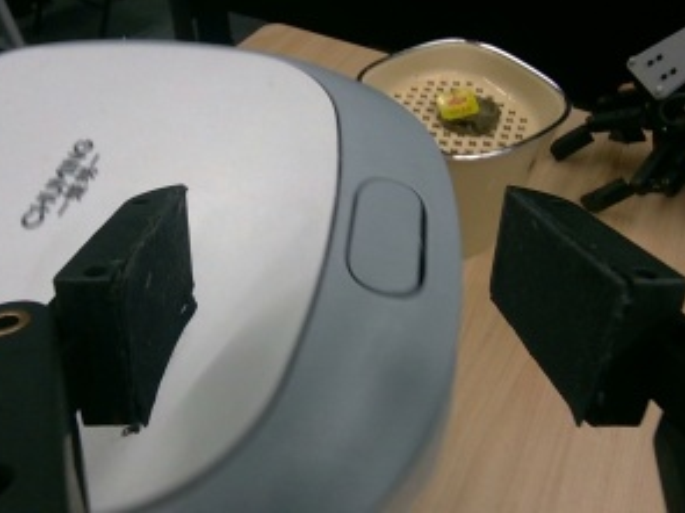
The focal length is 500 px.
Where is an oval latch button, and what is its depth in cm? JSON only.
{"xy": [386, 235], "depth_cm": 13.7}
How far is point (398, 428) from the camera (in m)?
0.108
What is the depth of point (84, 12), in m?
2.089
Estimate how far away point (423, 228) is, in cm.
14.1
